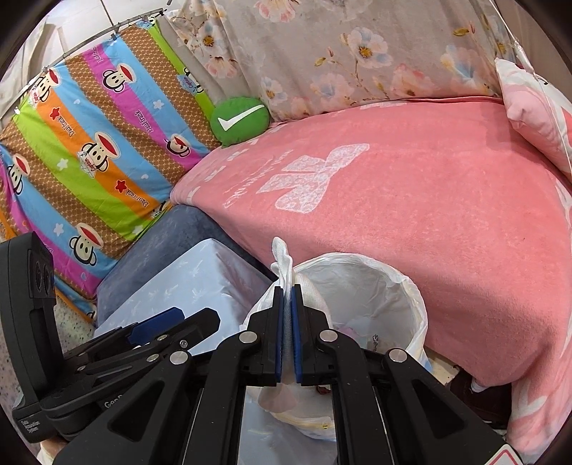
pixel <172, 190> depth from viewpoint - 110.3 centimetres
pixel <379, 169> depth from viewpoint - 40.0 centimetres
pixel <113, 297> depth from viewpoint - 66.9 centimetres
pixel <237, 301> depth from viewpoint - 40.8 centimetres
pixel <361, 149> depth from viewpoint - 48.6 centimetres
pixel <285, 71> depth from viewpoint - 80.1 centimetres
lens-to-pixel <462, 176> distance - 27.6 centimetres
